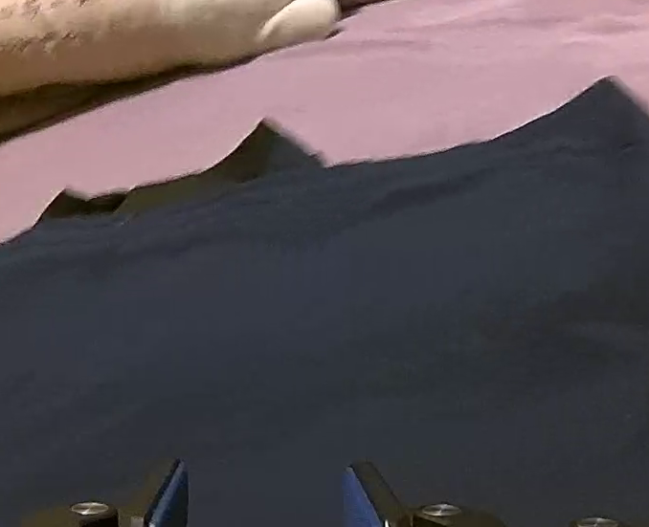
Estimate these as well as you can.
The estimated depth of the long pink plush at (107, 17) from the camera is 70.8 cm.
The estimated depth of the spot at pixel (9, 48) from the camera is 72.0 cm.
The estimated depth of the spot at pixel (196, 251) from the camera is 32.3 cm.
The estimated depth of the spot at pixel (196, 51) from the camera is 72.8 cm.
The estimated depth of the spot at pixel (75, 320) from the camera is 28.2 cm.
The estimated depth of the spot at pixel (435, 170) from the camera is 33.9 cm.
